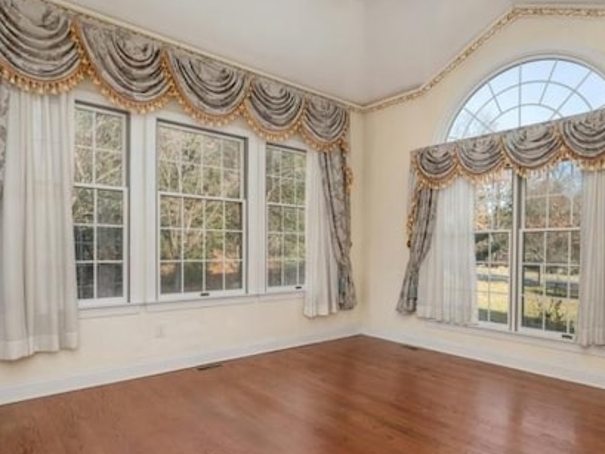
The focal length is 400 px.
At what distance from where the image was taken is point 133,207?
396 cm

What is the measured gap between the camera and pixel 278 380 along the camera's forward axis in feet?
12.3

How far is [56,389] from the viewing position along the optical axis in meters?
3.55

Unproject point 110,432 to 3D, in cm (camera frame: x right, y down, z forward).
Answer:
(-125, 137, 281)

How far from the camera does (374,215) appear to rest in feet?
18.4

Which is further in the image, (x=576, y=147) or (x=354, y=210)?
(x=354, y=210)

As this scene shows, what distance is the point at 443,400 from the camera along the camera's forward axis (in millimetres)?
3160

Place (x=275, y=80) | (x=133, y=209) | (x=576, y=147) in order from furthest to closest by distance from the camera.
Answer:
1. (x=275, y=80)
2. (x=133, y=209)
3. (x=576, y=147)

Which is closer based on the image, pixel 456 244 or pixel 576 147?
pixel 576 147

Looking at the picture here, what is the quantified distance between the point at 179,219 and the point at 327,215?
73.3 inches

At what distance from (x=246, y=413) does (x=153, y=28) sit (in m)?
3.54

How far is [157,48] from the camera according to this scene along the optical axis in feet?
13.0

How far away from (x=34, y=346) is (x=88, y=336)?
38 cm

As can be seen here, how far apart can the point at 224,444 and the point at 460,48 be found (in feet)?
15.1

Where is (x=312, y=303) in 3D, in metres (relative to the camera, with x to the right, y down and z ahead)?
(0.16, 0.98, 5.07)

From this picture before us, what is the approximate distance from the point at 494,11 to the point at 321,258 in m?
3.41

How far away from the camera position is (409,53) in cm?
469

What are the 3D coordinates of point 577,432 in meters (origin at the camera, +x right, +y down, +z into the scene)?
(1.88, 1.40, 2.49)

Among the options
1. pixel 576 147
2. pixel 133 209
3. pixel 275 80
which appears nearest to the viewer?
pixel 576 147

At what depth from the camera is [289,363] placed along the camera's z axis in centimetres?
430

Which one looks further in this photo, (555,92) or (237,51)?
(237,51)

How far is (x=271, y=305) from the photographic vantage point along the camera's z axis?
15.9ft

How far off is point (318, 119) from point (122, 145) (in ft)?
7.51
